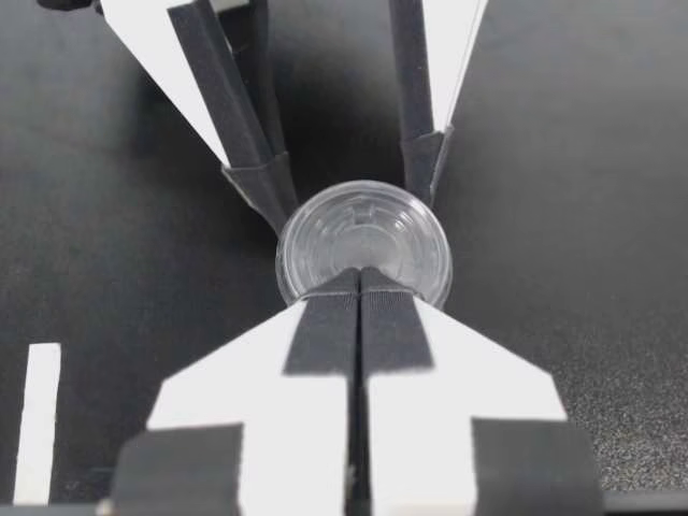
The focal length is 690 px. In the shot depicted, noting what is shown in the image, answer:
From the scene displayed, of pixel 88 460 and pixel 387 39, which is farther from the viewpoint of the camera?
pixel 387 39

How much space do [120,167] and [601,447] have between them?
0.159m

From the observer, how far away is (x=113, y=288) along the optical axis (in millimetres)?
191

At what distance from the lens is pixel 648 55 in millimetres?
235

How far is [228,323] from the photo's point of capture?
19.0 centimetres

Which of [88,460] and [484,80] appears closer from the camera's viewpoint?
[88,460]

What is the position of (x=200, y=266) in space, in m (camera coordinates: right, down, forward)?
(-0.047, 0.003, 0.195)

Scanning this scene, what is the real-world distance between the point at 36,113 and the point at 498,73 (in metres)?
0.146

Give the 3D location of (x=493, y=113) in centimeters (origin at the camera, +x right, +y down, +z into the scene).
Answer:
(4.1, -4.6, 22.1)

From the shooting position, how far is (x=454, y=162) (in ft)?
0.700

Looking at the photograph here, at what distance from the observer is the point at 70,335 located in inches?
7.31

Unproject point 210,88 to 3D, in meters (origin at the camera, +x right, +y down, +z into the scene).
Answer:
(-0.034, -0.037, 0.152)

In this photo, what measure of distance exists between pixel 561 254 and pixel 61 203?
0.148 metres

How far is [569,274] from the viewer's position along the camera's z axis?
7.99 inches

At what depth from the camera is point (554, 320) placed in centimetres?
19.7

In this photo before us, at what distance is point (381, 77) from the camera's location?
0.223m

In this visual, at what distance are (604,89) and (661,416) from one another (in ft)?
0.351

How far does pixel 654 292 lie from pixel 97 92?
18.0 centimetres

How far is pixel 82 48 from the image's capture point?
218 millimetres

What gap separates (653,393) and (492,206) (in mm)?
70
